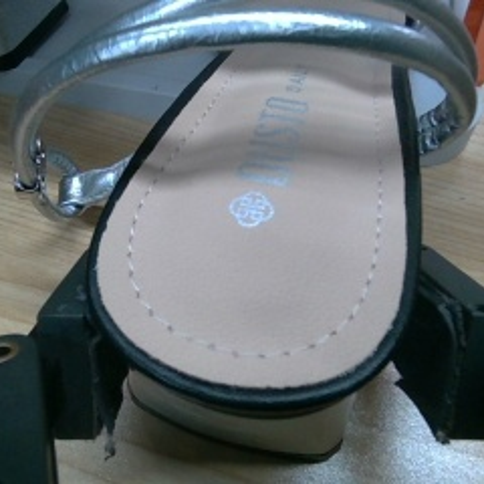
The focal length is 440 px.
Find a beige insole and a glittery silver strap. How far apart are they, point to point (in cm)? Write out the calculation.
Beige insole: at (251, 259), depth ≈ 6.0 cm
Glittery silver strap: at (174, 25), depth ≈ 5.5 cm
Gap across the image ≈ 3.1 cm
Depth gap = 6.0 − 5.5 = 0.5 cm
Straight-line distance = √(gap across the image² + depth gap²) = √(3.1² + 0.5²) = 3.1 cm
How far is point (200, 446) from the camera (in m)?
0.10
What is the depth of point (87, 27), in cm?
18.3
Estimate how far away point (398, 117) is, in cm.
8.0
